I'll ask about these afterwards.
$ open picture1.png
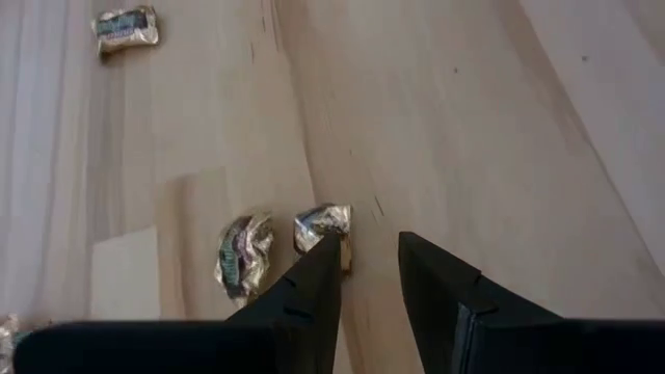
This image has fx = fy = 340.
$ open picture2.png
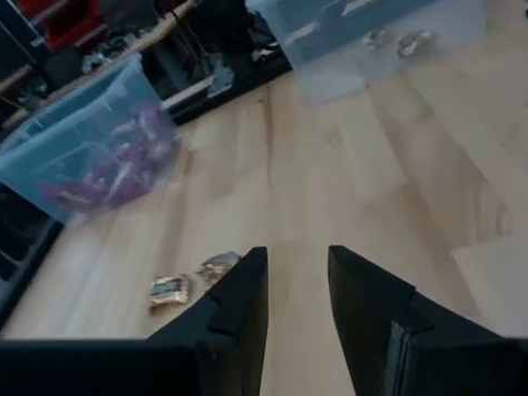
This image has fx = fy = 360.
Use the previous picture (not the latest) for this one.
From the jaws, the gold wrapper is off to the left as seen in the photo.
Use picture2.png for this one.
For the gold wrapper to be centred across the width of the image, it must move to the right.
